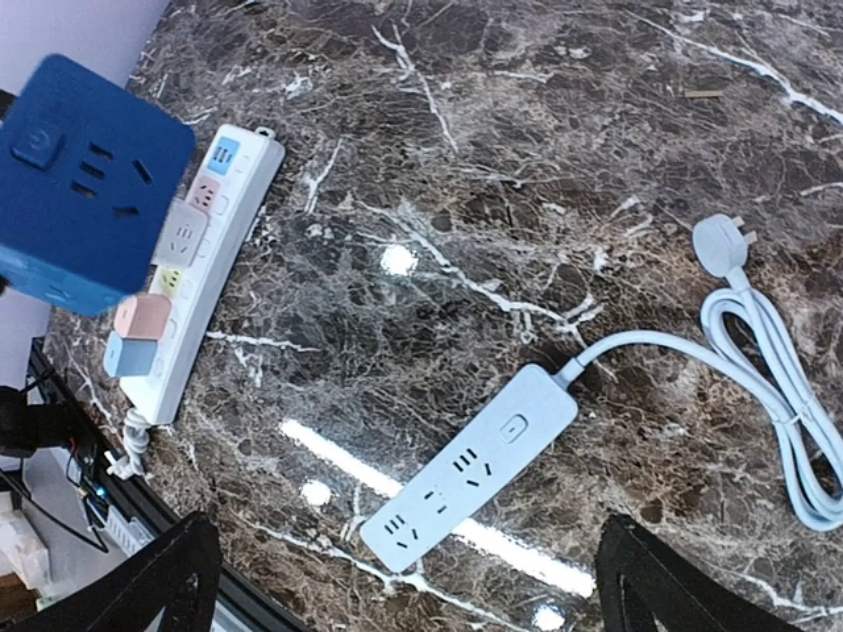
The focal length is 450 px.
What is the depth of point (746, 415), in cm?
22.7
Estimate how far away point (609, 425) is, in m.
0.26
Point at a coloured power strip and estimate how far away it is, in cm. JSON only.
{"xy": [244, 158], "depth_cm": 36.8}
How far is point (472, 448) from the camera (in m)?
0.27
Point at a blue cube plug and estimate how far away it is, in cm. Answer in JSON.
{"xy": [95, 158], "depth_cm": 10.1}
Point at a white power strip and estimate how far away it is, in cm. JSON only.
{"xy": [531, 411], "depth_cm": 25.8}
